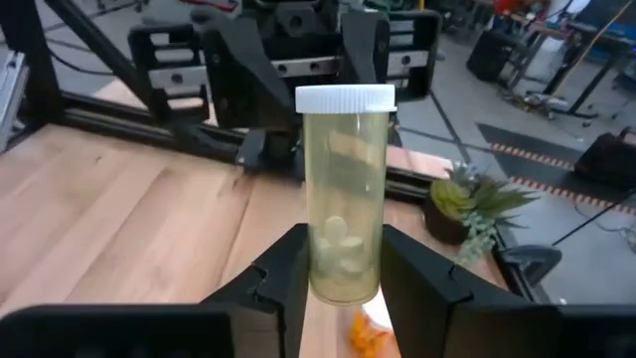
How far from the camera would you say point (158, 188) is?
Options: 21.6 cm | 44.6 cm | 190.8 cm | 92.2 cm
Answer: 44.6 cm
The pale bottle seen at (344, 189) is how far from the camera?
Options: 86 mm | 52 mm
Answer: 86 mm
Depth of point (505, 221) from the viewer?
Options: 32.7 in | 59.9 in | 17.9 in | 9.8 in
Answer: 17.9 in
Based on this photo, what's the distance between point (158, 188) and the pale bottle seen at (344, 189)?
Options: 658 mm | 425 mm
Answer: 425 mm
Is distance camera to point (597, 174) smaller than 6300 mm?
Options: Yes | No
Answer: Yes
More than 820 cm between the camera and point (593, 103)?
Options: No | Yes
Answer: No
